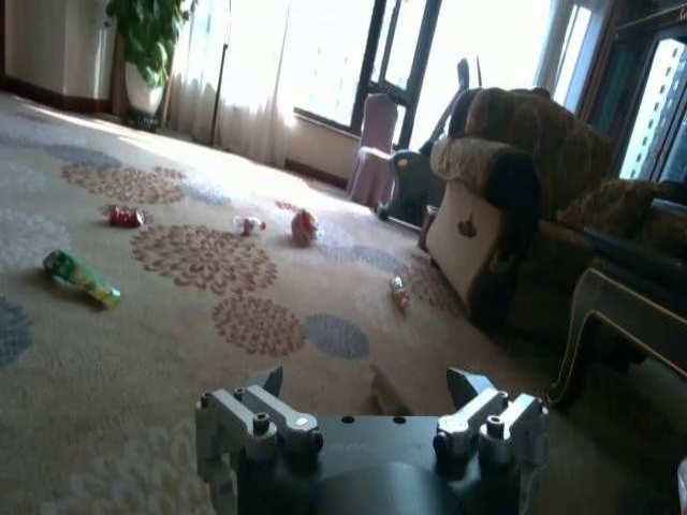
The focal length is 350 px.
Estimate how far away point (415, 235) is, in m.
3.08
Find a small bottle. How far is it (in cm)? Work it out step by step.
Position in the image: (247, 225)
Opposite edges: (234, 225), (265, 225)
Span in the image = 265 − 234 = 31 px
Physical span ≈ 16.8 cm
Distance = focal length × physical span / span in the image = 350 × 16.8 / 31 = 189.7 cm
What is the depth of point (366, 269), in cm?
189.7
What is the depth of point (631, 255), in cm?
107.3
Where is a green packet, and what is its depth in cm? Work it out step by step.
Position in the image: (60, 265)
Opposite edges: (46, 256), (119, 299)
Span in the image = √((119 − 46)² + (299 − 256)²) = 85 px
Physical span ≈ 25.0 cm
Distance = focal length × physical span / span in the image = 350 × 25.0 / 85 = 102.9 cm
